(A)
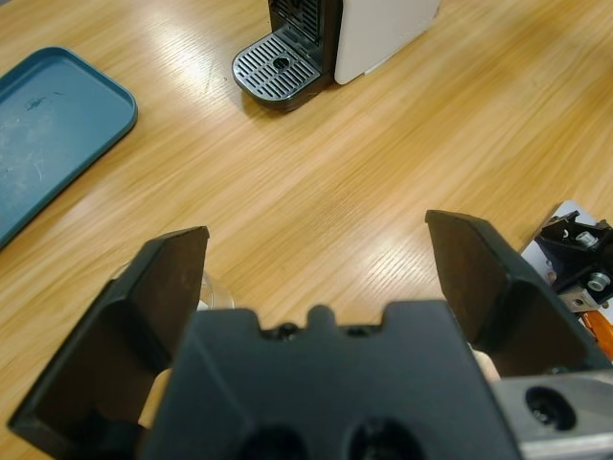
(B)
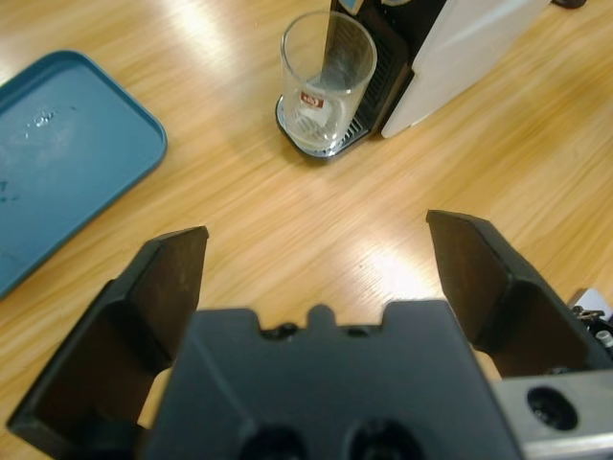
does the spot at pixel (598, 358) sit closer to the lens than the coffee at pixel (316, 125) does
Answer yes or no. yes
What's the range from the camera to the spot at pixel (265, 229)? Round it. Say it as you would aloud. eleven inches
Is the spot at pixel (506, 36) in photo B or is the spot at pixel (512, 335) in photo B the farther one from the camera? the spot at pixel (506, 36) in photo B
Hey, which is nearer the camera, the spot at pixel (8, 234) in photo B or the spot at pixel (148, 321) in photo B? the spot at pixel (148, 321) in photo B
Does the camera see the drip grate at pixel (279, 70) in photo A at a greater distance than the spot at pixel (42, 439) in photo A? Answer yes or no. yes
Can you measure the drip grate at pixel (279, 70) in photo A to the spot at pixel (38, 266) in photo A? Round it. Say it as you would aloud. twelve inches
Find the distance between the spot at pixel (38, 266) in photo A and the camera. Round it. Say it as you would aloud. ten inches
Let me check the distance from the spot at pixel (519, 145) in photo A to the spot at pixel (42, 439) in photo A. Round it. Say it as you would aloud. seventeen inches
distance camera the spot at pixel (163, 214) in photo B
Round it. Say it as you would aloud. eleven inches
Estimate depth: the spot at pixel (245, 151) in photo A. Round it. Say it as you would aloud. twelve inches
